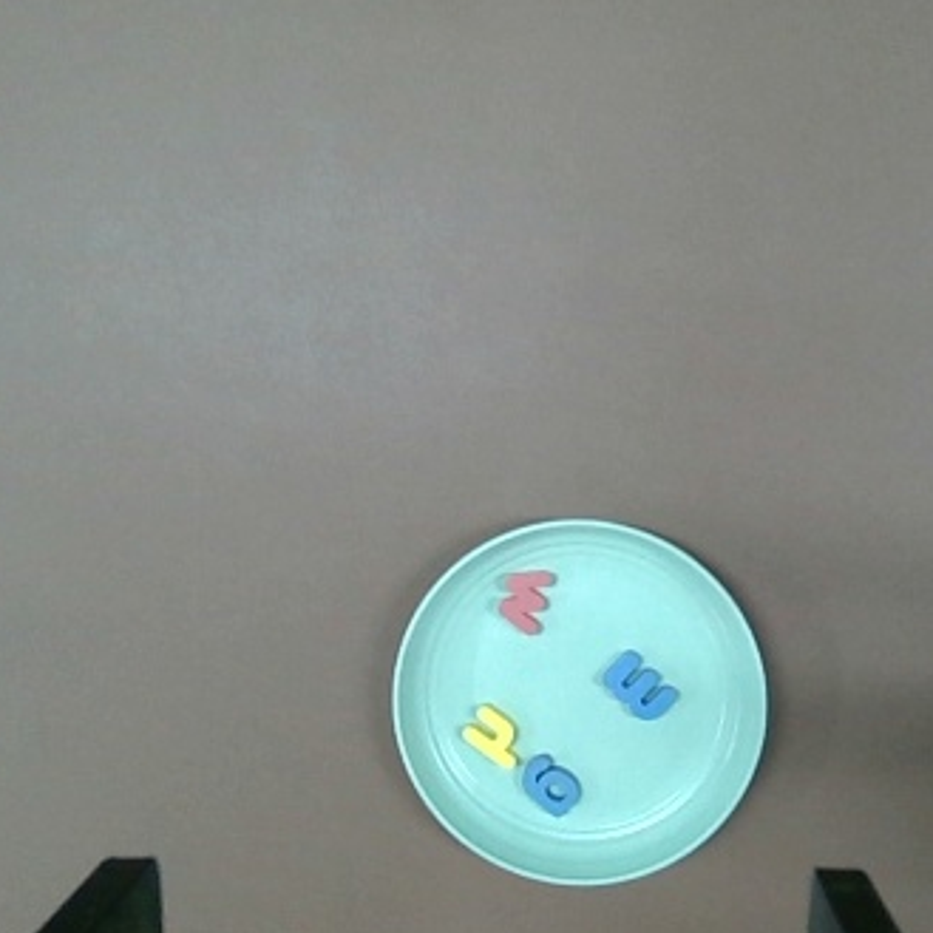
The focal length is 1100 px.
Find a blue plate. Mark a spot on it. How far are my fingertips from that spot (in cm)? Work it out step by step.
Where the fingertips would meet: pixel (489, 921), depth: about 16.4 cm
Blue plate: pixel (579, 679), depth: about 60.4 cm
Forward = object depth - fingertip depth = 60.4 - 16.4 = 44.0 cm
Right of the fingertips: about 2.2 cm
Down from the fingertips: about 3.3 cm
Total distance = sqrt(forward^2 + right^2 + down^2) = sqrt(44.0^2 + 2.2^2 + 3.3^2) = 44.2 cm
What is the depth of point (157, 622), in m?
0.619
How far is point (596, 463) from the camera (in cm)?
59.6
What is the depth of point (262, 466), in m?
0.607
